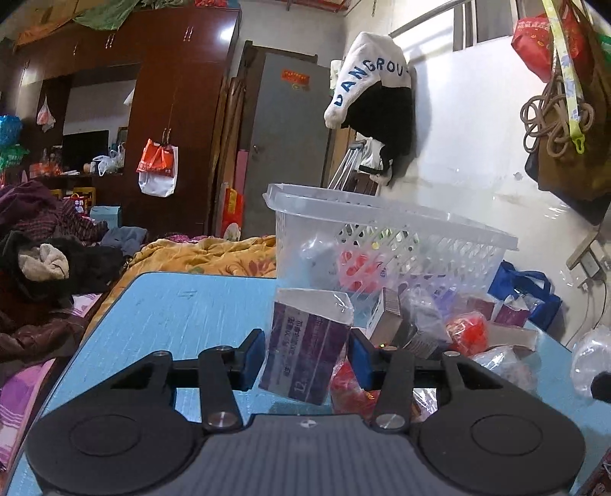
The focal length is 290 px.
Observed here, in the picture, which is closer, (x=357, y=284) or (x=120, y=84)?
(x=357, y=284)

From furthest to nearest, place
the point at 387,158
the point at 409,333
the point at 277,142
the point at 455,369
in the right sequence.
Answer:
the point at 277,142
the point at 387,158
the point at 409,333
the point at 455,369

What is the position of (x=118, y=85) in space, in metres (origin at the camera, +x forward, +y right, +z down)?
(1.948, -1.902, -1.889)

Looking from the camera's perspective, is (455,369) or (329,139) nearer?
(455,369)

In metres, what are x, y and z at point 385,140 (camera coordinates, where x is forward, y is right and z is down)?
(1.269, 0.397, -0.648)

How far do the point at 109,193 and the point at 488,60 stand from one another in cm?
276.9

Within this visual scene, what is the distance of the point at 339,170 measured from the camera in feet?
6.459

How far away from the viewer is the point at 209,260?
3.731 ft

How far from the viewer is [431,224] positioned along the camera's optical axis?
232 mm

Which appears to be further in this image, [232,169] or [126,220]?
[232,169]

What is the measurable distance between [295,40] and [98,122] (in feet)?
7.291

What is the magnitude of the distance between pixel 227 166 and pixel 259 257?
1780 millimetres

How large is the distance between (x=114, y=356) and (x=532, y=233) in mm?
990

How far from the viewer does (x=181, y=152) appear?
2065 mm

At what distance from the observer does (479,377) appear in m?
0.080

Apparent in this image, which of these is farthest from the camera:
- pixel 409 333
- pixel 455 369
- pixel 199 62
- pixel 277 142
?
pixel 277 142

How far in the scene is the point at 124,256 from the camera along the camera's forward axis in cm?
104.5

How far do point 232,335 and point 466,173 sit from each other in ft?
3.565

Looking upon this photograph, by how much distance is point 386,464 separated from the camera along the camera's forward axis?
0.046m

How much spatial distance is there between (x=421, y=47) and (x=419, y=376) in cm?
175.9

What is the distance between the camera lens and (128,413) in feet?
0.180

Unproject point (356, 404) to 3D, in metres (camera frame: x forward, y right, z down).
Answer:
(0.157, 0.030, 0.080)

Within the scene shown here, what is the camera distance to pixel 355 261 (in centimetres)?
24.2
